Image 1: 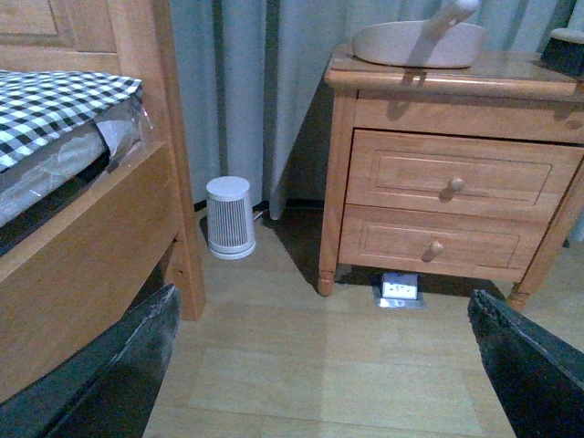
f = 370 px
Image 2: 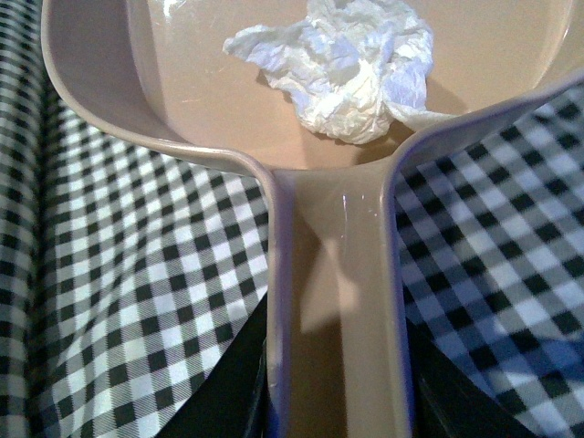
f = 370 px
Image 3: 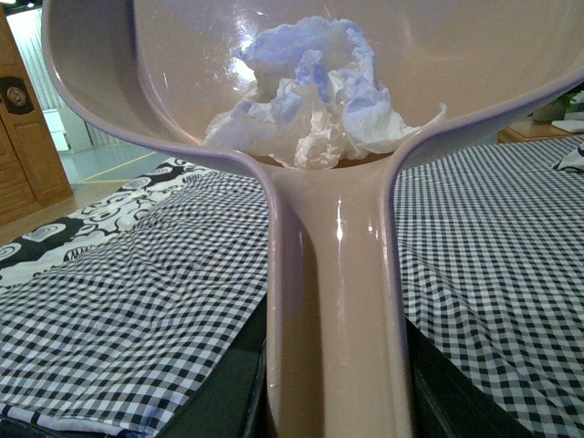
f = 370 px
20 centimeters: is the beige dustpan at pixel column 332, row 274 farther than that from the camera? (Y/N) N
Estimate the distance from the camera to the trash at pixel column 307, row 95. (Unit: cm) 12.3 centimeters
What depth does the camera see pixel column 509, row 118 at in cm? 8.9 centimeters
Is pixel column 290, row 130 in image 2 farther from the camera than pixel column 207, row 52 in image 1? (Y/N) N
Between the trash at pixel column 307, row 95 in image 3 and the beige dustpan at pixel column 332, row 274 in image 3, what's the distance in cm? 6.7 centimeters
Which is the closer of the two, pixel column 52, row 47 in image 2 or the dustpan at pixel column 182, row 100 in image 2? pixel column 52, row 47 in image 2
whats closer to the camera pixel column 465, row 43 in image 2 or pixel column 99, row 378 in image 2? pixel column 465, row 43 in image 2
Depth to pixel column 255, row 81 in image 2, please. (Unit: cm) 16.8 centimeters
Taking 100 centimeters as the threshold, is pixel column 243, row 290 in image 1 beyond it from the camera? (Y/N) N
